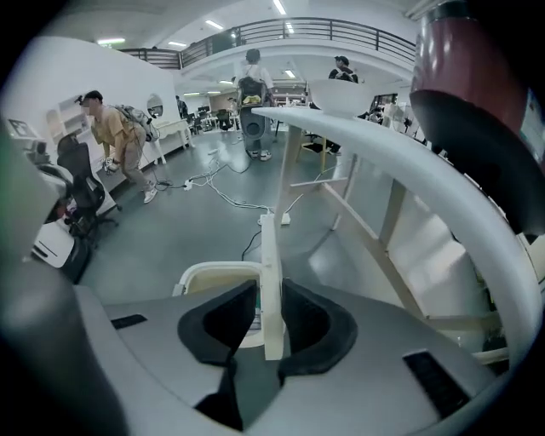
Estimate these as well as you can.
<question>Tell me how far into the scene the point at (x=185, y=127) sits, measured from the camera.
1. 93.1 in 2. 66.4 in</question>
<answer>1. 93.1 in</answer>
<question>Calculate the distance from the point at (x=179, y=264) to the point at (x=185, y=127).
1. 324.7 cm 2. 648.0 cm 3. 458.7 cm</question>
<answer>1. 324.7 cm</answer>
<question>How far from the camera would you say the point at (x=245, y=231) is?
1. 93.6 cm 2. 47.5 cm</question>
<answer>1. 93.6 cm</answer>
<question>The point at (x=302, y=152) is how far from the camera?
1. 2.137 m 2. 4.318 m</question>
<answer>1. 2.137 m</answer>
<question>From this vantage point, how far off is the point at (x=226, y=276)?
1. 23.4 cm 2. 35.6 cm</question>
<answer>2. 35.6 cm</answer>
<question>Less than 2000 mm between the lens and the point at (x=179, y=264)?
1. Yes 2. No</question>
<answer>1. Yes</answer>
